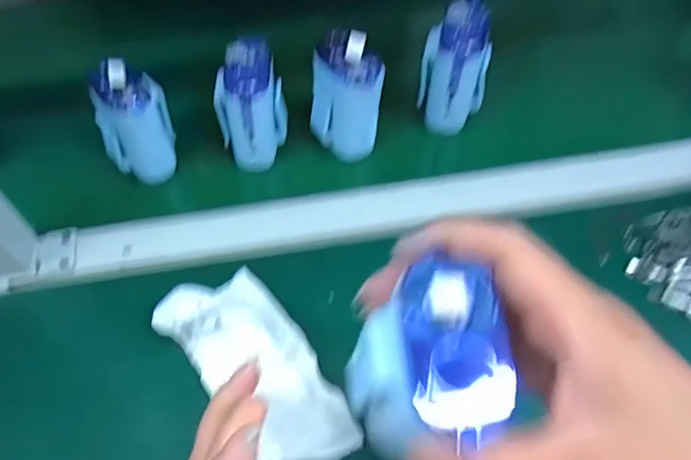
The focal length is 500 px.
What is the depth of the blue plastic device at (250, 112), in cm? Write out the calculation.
Endpoints: (237, 39), (263, 171)
Actual size ≈ 11.4 cm
Size in pixels = sqrt((263 - 237)^2 + (171 - 39)^2) = 135 px
Distance from the camera = focal length * actual size / size in pixels = 500 * 11.4 / 135 = 42.2 cm
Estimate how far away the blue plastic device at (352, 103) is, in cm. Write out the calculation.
Endpoints: (352, 29), (346, 162)
Actual size ≈ 11.4 cm
Size in pixels = sqrt((352 - 346)^2 + (162 - 29)^2) = 133 px
Distance from the camera = focal length * actual size / size in pixels = 500 * 11.4 / 133 = 42.9 cm
